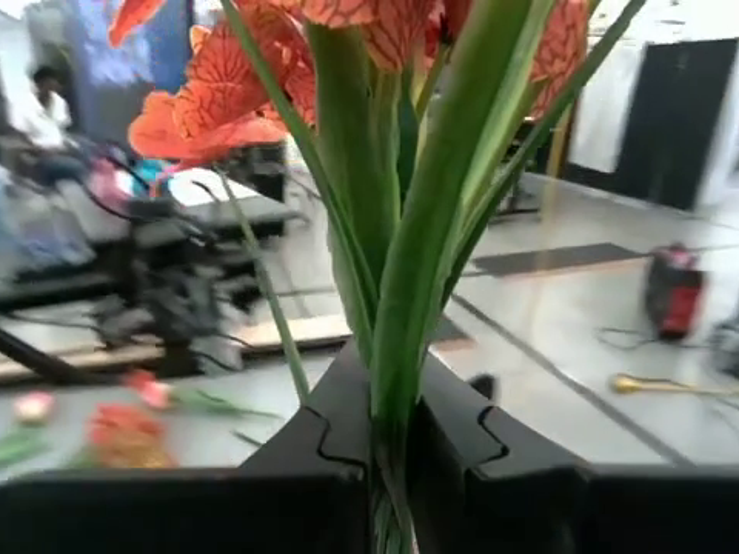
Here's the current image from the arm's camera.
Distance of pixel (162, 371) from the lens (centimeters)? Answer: 72.7cm.
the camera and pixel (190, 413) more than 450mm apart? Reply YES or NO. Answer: YES.
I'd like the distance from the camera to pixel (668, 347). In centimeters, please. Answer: 287.7cm.
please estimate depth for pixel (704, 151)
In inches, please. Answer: 192.2in.
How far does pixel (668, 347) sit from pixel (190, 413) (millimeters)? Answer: 2935mm.
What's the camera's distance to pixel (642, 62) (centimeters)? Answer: 511.0cm.
